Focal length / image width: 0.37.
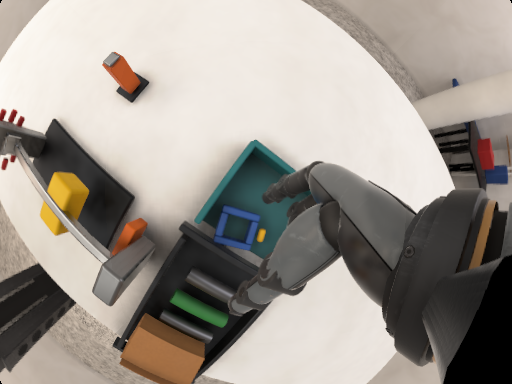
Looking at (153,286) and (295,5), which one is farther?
(295,5)

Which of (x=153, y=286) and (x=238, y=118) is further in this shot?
(x=238, y=118)

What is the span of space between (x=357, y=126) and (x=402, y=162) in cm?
17.7

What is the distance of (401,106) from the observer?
39.4 cm

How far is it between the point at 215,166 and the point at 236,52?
0.753 ft

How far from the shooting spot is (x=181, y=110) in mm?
286

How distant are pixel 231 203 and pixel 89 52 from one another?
47.9 cm

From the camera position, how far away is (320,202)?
0.339 feet

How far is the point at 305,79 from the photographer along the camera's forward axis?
33.0 centimetres

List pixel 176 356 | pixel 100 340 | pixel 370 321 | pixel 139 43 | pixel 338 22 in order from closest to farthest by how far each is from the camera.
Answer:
pixel 176 356, pixel 139 43, pixel 370 321, pixel 100 340, pixel 338 22

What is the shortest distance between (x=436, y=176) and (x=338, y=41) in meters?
0.524

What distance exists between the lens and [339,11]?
121.9 centimetres

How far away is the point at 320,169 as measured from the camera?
114mm

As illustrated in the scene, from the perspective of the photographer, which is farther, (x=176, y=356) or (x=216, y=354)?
(x=216, y=354)

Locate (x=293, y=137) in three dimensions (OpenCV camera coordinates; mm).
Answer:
(67, -97, 327)

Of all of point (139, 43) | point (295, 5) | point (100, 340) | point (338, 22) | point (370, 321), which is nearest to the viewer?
point (139, 43)

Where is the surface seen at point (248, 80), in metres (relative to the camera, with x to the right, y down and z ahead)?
(-0.014, -0.202, 0.308)

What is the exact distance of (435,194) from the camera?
440 millimetres

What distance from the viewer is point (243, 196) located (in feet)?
1.011

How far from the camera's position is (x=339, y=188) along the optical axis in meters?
0.087

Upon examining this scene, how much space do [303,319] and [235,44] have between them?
0.589 m

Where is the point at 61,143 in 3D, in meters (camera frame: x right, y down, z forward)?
(-0.371, -0.092, 0.222)

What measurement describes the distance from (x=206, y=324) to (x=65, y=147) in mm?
431
